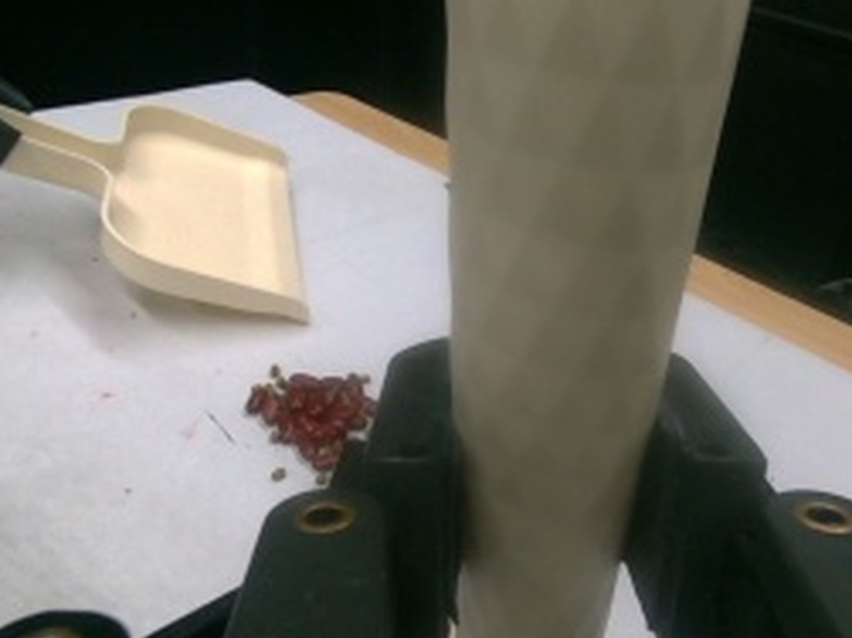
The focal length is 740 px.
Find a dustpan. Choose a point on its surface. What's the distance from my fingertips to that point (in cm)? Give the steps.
Where the fingertips would meet: at (532, 422), depth ≈ 11.2 cm
Dustpan: at (188, 184), depth ≈ 44.2 cm
Ahead = object depth - fingertip depth = 44.2 - 11.2 = 33.0 cm
Right of the fingertips ≈ -18.0 cm
Down from the fingertips ≈ -12.3 cm
Distance = sqrt(ahead^2 + right^2 + down^2) = sqrt(33.0^2 + (-18.0)^2 + (-12.3)^2) = 39.6 cm
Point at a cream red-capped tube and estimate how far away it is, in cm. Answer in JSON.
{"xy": [592, 52], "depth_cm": 5.6}
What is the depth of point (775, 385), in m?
0.40
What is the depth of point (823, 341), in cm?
47.8
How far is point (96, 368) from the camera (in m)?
0.33
